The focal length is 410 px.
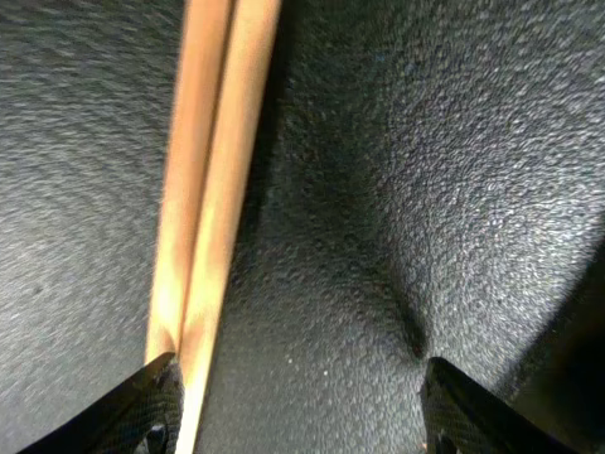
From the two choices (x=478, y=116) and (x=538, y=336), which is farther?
(x=538, y=336)

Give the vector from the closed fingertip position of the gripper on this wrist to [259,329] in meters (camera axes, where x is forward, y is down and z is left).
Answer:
(0.008, -0.009, 0.010)

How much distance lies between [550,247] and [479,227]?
0.63 inches

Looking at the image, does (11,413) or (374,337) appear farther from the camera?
(11,413)

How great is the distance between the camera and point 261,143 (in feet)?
0.266

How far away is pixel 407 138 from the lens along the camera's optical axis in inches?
3.09

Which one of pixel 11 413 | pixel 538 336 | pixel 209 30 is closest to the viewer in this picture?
pixel 209 30

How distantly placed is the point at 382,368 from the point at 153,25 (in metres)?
0.092

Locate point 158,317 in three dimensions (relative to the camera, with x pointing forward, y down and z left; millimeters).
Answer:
(101, 22, 36)

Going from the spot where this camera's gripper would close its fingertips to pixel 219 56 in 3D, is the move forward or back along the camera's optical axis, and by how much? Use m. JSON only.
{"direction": "back", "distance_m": 0.021}

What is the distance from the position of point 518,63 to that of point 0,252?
11.9 centimetres

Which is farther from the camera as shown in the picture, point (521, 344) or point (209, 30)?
point (521, 344)

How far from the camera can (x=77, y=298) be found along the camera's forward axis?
0.102 metres

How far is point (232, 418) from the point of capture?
11.8 cm

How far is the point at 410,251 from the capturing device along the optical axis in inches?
3.52

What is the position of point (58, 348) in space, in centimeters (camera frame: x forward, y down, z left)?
(11.1, 3.3, 6.7)

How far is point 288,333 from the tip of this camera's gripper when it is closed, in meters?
0.011

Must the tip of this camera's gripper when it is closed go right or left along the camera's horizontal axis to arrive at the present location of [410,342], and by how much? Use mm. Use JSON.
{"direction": "right", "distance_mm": 27}

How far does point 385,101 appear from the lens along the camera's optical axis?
7.6 centimetres

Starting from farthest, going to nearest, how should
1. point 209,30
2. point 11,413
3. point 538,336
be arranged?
point 11,413
point 538,336
point 209,30

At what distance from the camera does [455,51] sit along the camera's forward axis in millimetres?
71

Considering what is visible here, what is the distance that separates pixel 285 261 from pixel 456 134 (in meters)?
0.045

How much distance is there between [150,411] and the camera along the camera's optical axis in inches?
3.01

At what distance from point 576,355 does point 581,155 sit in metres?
0.051

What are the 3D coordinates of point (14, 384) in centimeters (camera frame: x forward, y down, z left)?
(11.9, 4.6, 8.5)

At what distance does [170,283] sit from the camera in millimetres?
96

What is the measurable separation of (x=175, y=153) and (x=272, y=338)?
5.1 centimetres
